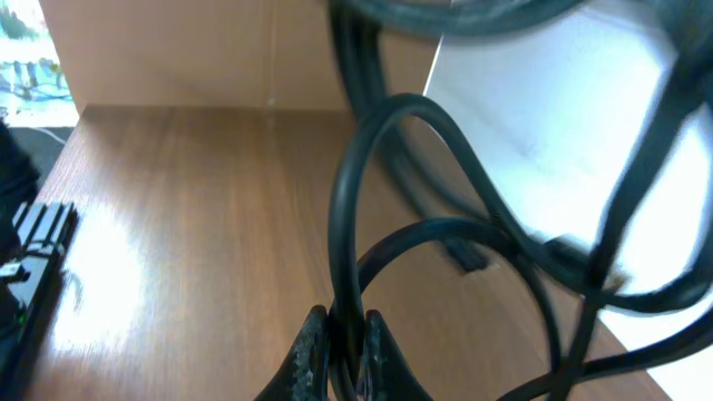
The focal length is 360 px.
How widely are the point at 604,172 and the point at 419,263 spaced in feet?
1.02

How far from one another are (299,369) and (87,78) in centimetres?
91.9

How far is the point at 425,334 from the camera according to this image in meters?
0.48

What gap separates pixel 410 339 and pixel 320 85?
2.149 feet

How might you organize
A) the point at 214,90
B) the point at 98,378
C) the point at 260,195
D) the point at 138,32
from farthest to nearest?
the point at 214,90 → the point at 138,32 → the point at 260,195 → the point at 98,378

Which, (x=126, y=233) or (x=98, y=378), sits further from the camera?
(x=126, y=233)

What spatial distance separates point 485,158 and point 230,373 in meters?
0.64

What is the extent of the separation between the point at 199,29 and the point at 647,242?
86.9 cm

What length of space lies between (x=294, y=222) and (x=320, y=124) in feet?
1.20

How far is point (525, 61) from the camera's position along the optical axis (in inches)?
26.61

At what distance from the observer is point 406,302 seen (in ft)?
1.70

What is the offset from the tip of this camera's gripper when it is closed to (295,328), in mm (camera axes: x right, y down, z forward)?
(-73, 128, 361)

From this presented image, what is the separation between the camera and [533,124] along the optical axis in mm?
665

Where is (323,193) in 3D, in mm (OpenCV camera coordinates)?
(-56, -11, 683)

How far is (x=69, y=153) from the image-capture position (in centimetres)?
64.1

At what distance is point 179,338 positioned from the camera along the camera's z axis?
16.49 inches

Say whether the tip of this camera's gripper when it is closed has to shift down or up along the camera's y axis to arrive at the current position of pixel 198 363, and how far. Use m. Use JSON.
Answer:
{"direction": "down", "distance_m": 0.149}

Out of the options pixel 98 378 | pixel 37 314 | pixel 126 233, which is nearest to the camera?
pixel 98 378

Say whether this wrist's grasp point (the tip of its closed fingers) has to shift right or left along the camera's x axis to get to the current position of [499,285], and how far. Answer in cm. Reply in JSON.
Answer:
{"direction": "right", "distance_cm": 23.4}

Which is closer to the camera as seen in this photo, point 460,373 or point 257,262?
point 460,373

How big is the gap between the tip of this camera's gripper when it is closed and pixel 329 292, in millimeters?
426

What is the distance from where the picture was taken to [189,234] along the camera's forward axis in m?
0.55

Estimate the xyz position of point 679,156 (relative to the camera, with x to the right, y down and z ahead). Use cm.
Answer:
(41.1, -5.4, 45.2)

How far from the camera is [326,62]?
868 mm

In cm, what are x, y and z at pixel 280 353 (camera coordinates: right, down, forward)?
(-8.7, 18.3, 42.6)

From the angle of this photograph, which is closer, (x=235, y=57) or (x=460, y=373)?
(x=460, y=373)

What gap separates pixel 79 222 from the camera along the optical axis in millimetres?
524
